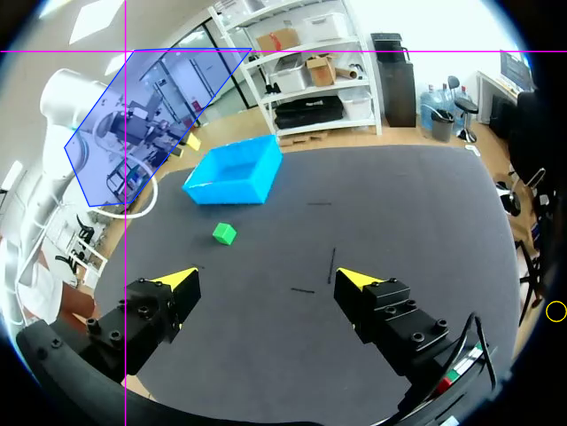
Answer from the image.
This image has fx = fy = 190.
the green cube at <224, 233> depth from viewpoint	35 cm
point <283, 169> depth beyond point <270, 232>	11 cm
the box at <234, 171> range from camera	54 cm
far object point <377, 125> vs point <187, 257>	point <377, 125>
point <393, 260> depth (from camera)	22 cm
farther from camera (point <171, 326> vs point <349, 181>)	point <349, 181>
